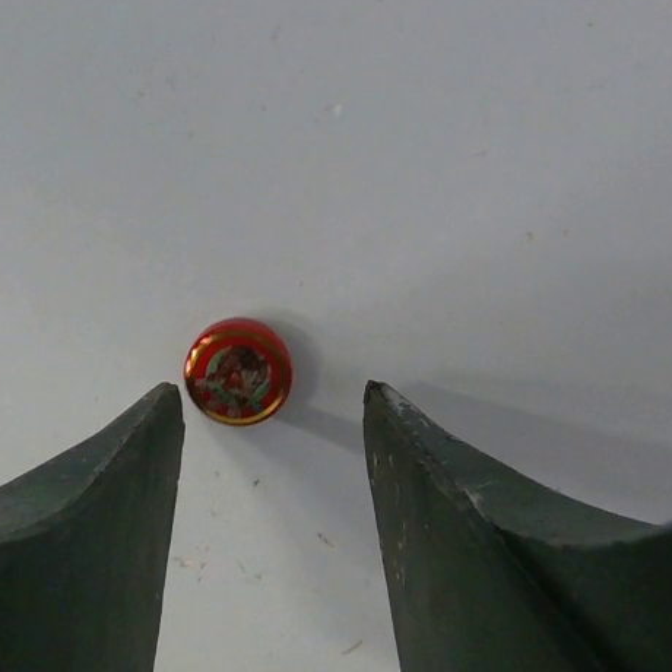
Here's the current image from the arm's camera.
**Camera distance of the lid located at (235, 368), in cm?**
About 14.8 cm.

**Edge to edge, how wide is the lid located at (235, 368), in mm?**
About 25 mm.

